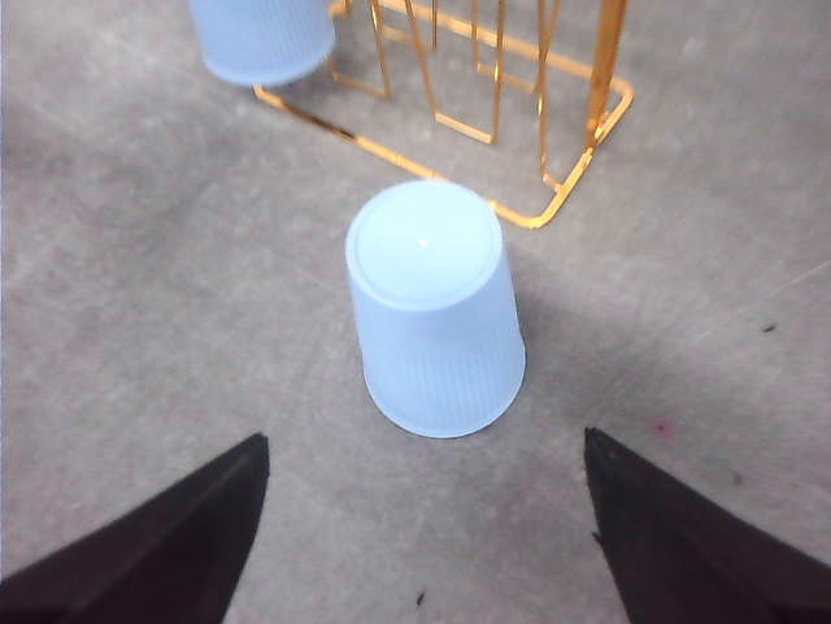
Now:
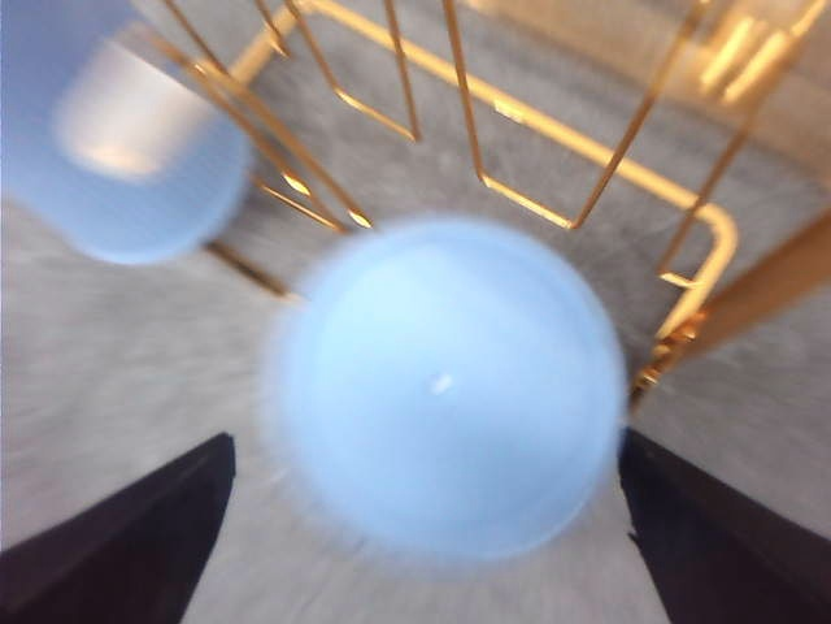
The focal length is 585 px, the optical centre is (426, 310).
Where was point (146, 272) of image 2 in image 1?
[243, 124]
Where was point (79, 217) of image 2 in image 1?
[236, 28]
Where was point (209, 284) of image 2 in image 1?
[289, 129]
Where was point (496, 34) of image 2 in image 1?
out of view
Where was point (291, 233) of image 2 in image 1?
[347, 100]
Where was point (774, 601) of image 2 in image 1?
on the gripper
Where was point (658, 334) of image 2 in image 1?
[593, 140]
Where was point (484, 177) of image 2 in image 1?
[478, 66]
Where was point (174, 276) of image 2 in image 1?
[264, 125]
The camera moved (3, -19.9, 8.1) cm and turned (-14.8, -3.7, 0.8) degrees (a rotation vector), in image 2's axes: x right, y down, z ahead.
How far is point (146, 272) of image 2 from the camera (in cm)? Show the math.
Same point in image 1: (243, 124)
Lens distortion: small
Corrected for the turn = (243, 124) rotated by (14.8, 3.7, -0.8) degrees = (260, -53)
Shift in y = -53 - 272 = -325 px
Pixels from centre = -53 - 310 = -363 px
Depth = (focal length · move down - pixels from centre · move ahead) / shift = (585 · (-19.9) - (-363) · 8.1) / (-325) = (-11641.5 - (-2940.3)) / (-325) = -8701.2 / (-325) = 26.8 cm
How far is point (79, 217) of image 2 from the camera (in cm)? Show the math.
Same point in image 1: (236, 28)
Lens distortion: small
Corrected for the turn = (236, 28) rotated by (14.8, 3.7, -0.8) degrees = (241, -178)
Shift in y = -178 - 217 = -395 px
Pixels from centre = -178 - 310 = -488 px
Depth = (focal length · move down - pixels from centre · move ahead) / shift = (585 · (-19.9) - (-488) · 8.1) / (-395) = (-11641.5 - (-3952.8)) / (-395) = -7688.7 / (-395) = 19.5 cm
